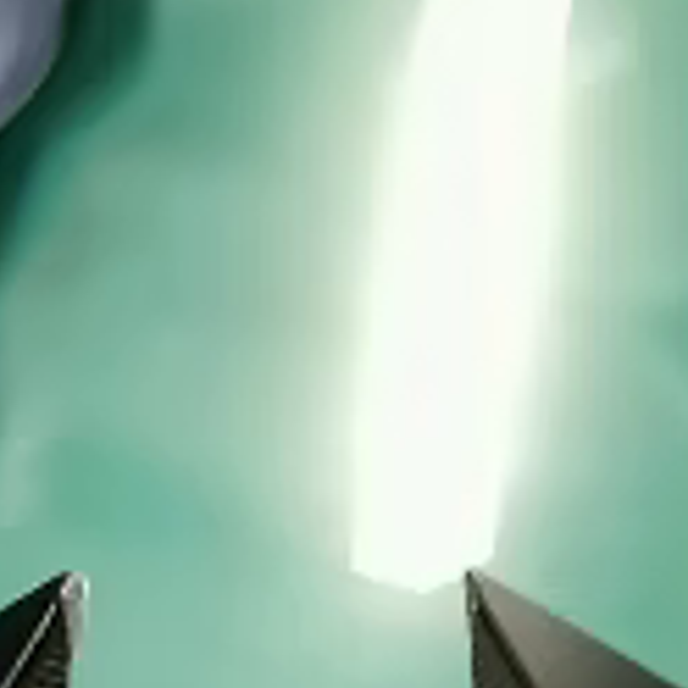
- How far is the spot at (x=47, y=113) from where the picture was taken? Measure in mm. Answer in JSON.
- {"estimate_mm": 314}
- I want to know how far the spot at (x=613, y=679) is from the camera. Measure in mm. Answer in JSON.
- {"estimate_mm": 136}
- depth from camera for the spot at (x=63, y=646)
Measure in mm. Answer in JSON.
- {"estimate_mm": 149}
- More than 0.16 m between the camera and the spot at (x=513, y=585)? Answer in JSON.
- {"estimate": true}
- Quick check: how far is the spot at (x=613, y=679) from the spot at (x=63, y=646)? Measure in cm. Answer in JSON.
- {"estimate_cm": 6.3}
